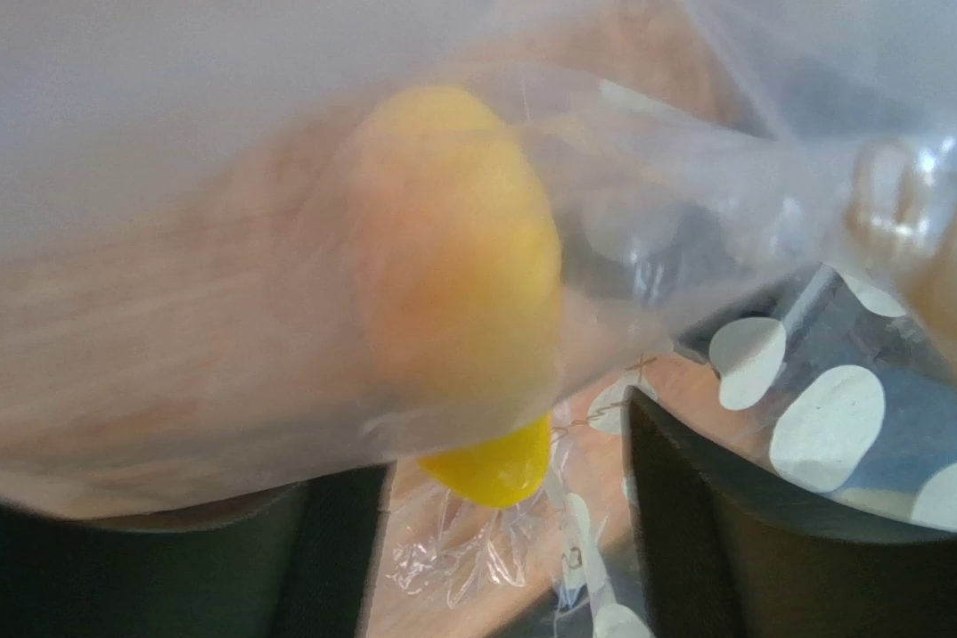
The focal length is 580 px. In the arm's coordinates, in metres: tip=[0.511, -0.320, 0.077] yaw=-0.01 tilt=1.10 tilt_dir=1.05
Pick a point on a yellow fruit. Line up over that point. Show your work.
Yellow fruit: pixel (491, 470)
Where the gripper would land: (479, 396)
Error right in the picture ~ 0.001 m
Error up in the picture ~ -0.020 m
Picture right, in the arm's axes = (cos(yaw), sin(yaw)) = (cos(-0.01), sin(-0.01)) = (1.000, -0.010)
Picture up, in the arm's axes = (-sin(yaw), cos(yaw)) = (0.010, 1.000)
Move = error right * picture right + error up * picture up = 0.001 * (1.000, -0.010) + (-0.020) * (0.010, 1.000) = (0.001, -0.020) m
Goal = tip + move = (0.511, -0.320) + (0.001, -0.020) = (0.512, -0.340) m
Distance to move = sqrt(0.001**2 + (-0.020)**2) = 0.02002 m
Already lined up (within 0.02 m)? 0.02002 >= 0.02, so no
